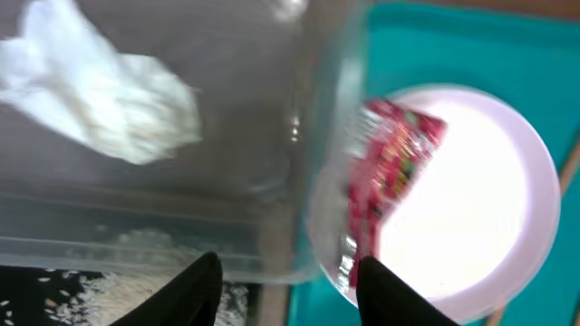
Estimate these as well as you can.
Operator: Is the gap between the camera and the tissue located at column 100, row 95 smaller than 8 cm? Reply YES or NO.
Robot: NO
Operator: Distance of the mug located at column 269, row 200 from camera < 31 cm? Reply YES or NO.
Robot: This photo doesn't show any mug.
